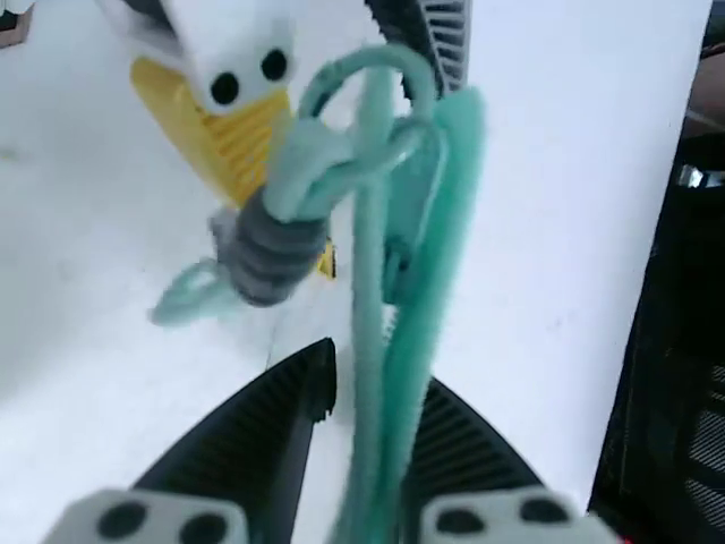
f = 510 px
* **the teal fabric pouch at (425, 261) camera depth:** 11.5 centimetres.
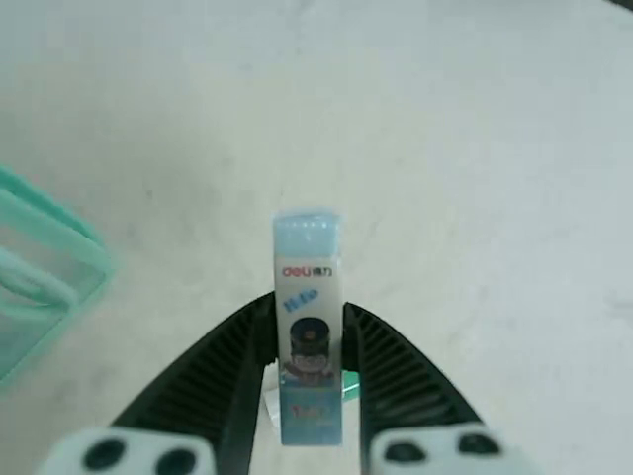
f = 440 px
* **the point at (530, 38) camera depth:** 31.4 centimetres.
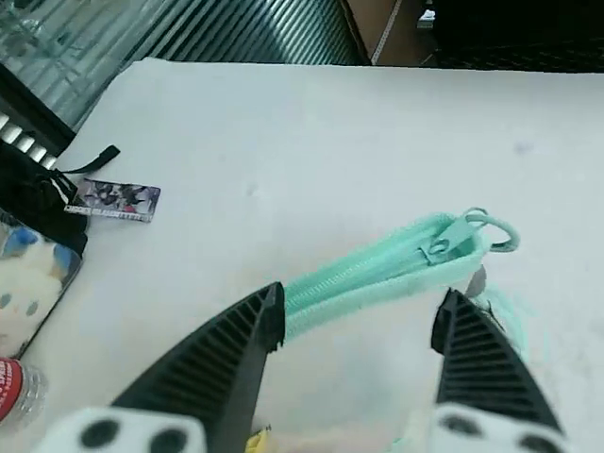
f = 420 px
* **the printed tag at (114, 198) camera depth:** 52.4 centimetres.
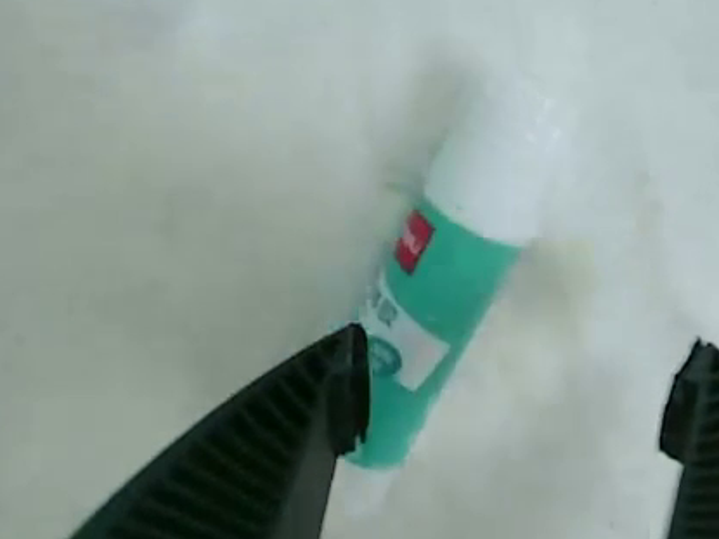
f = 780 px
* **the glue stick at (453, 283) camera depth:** 13.1 centimetres.
